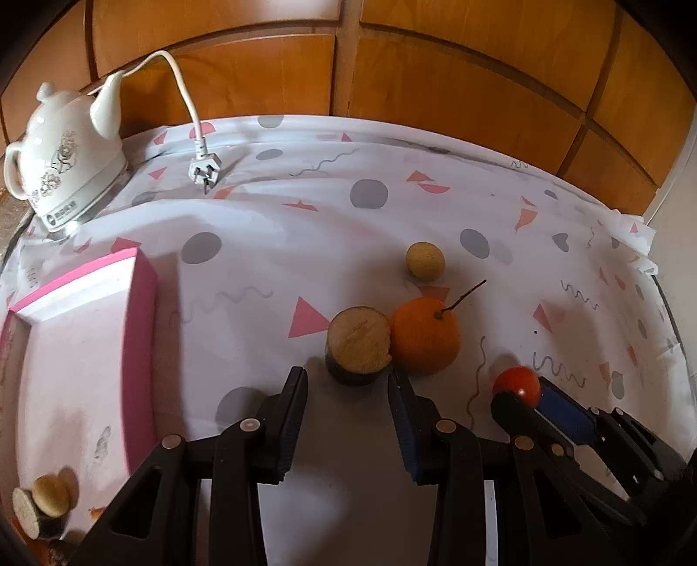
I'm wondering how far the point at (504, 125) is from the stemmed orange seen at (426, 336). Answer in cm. 35.8 cm
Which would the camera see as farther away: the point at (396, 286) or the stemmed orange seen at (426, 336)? The point at (396, 286) is the more distant one.
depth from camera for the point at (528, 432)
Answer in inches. Maybe 3.6 in.
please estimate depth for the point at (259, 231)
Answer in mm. Roughly 176 mm from the viewpoint.
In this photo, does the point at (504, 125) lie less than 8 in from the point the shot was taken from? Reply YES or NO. NO.
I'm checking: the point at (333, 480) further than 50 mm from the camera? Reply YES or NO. YES.
